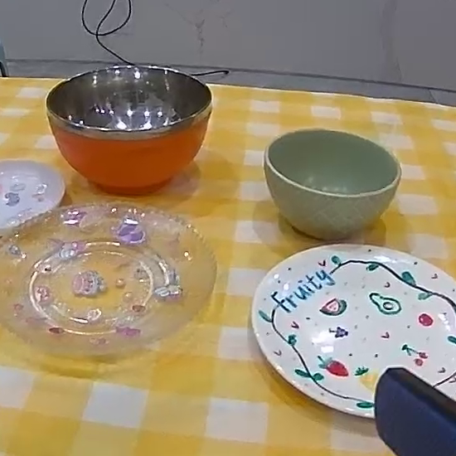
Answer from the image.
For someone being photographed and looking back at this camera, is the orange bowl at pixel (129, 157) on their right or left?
right
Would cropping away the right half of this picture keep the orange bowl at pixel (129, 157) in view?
yes
